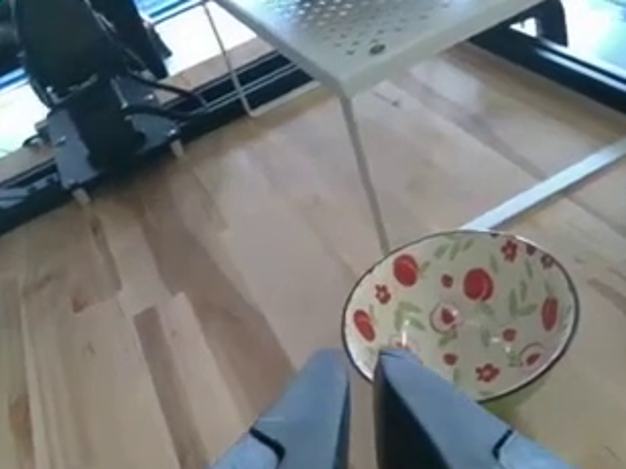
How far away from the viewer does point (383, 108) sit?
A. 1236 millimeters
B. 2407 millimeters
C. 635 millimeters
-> C
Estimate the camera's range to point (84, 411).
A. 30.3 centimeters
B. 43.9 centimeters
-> B
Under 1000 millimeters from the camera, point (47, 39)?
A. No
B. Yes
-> B
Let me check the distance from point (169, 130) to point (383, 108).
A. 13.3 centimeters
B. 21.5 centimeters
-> B
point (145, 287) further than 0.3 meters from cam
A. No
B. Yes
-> B
